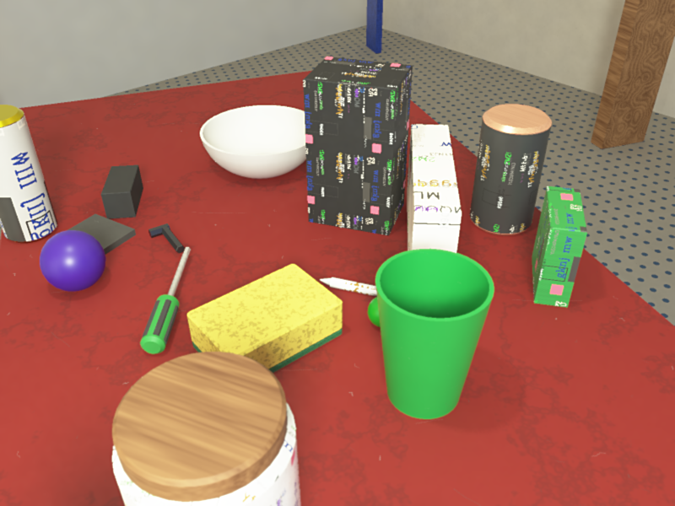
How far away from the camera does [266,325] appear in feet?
1.657

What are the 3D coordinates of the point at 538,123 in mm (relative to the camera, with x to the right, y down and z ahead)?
(192, -124, 610)

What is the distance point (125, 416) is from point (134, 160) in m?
0.583

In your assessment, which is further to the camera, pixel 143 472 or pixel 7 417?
pixel 7 417

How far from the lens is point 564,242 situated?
0.540m

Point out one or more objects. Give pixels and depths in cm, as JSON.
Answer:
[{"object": "hex key", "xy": [168, 235], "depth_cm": 66.2}, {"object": "bowl", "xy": [256, 139], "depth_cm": 83.5}]

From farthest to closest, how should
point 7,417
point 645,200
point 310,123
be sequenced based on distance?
point 645,200
point 310,123
point 7,417

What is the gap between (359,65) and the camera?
0.632 meters

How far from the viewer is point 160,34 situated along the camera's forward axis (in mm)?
2961

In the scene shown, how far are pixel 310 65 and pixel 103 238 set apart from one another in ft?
8.975

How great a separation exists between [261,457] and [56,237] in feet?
1.268

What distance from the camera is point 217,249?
0.656m

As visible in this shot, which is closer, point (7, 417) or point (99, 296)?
point (7, 417)

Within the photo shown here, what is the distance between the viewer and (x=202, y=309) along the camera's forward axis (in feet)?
1.708

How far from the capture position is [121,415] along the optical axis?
0.292 m

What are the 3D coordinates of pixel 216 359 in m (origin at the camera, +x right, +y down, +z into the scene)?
(-0.061, 0.054, 0.321)

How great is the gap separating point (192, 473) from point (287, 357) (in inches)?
9.83

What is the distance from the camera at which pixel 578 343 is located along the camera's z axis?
54.0 cm
